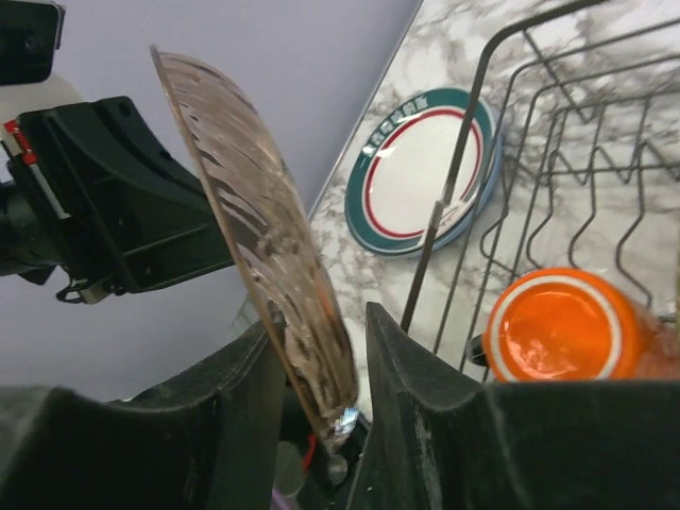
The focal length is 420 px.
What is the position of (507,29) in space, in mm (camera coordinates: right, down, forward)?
(127, -176, 319)

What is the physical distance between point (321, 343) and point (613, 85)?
38.8 cm

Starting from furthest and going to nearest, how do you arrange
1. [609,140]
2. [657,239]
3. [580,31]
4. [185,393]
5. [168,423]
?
1. [580,31]
2. [609,140]
3. [657,239]
4. [185,393]
5. [168,423]

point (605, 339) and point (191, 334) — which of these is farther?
point (191, 334)

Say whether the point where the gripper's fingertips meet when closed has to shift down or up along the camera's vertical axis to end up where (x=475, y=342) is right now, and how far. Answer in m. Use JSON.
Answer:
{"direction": "down", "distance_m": 0.042}

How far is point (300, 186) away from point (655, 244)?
52.8 centimetres

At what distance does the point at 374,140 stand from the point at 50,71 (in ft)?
1.24

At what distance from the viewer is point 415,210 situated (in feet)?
1.53

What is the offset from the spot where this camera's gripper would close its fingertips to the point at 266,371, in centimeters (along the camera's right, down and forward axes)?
(-1.1, 0.6, -5.4)

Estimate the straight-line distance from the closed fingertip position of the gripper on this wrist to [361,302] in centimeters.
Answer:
37.3

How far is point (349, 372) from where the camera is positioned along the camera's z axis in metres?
0.13

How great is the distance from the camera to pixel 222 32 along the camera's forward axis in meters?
0.58

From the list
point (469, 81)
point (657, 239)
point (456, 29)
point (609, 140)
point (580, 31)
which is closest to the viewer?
point (657, 239)

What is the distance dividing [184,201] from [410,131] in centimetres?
36.2

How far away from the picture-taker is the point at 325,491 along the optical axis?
1.478ft

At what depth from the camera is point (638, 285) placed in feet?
0.98

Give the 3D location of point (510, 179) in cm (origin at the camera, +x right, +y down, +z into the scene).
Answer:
(16.6, -7.8, 41.2)

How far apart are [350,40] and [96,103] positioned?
551mm

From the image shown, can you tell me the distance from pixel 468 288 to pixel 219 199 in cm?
34.5

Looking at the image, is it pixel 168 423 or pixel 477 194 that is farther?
pixel 477 194

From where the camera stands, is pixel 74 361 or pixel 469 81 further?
pixel 74 361

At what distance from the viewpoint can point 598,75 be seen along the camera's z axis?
370 mm

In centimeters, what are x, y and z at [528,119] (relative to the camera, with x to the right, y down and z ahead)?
(17.2, -12.7, 38.3)

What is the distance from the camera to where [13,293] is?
22.42 inches

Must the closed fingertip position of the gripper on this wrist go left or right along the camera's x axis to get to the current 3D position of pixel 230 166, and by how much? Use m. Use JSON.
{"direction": "left", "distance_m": 0.023}

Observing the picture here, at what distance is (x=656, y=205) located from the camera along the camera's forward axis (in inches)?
12.11

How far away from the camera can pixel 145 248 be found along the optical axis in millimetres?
218
